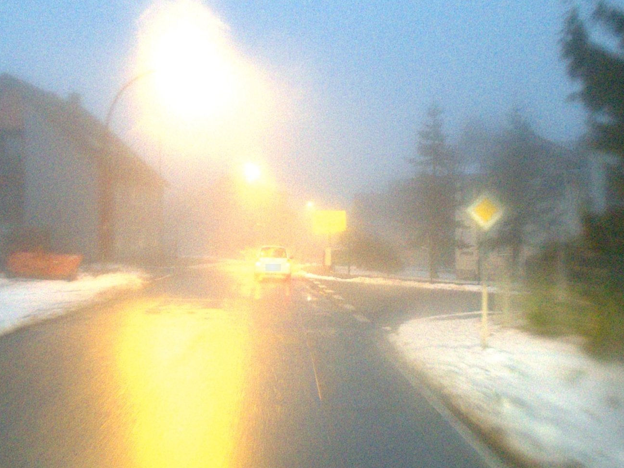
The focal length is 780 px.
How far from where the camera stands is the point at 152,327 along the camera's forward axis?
13.8 m

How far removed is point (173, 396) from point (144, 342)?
14.1 feet

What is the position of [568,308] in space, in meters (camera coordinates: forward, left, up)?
(10.32, -3.36, -0.94)

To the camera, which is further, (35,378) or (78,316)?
(78,316)

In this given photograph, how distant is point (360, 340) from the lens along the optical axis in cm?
1286

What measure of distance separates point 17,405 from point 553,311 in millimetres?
7105

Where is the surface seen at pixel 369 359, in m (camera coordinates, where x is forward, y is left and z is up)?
(10.60, -0.78, -1.63)

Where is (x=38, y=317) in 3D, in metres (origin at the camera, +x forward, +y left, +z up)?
(14.91, 5.29, -1.53)

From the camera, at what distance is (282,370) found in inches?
372

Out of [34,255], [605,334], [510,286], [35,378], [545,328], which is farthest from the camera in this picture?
[34,255]

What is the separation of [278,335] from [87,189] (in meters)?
36.0

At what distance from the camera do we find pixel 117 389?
8.09 meters

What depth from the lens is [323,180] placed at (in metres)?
68.2

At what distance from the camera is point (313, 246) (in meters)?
68.4

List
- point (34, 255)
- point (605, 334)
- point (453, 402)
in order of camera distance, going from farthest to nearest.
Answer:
point (34, 255), point (605, 334), point (453, 402)

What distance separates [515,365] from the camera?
966 centimetres

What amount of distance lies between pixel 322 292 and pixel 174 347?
188ft

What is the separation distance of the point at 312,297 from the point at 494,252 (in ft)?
91.0

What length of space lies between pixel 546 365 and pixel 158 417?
15.7 ft

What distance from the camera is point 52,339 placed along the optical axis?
1187 cm

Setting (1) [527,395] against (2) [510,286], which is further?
(2) [510,286]

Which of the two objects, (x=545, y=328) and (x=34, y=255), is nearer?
(x=545, y=328)

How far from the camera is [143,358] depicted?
1014cm
